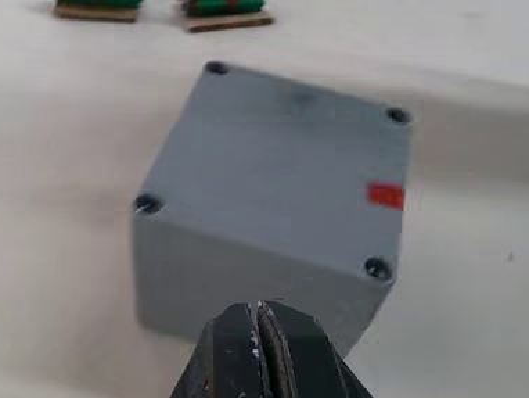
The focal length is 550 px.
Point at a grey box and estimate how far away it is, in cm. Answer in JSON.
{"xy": [267, 200], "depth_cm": 14.5}
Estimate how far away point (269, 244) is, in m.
0.136
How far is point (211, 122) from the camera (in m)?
0.161
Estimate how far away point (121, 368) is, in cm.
17.6
